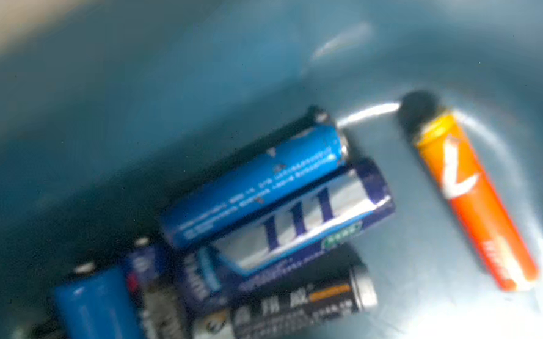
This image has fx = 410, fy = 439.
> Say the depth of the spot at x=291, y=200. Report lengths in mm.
86
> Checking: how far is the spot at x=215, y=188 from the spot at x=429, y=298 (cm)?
6
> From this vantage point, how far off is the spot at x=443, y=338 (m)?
0.10
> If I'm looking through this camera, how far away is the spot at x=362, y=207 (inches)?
3
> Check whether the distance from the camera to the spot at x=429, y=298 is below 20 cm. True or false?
true
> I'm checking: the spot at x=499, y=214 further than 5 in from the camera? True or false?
false
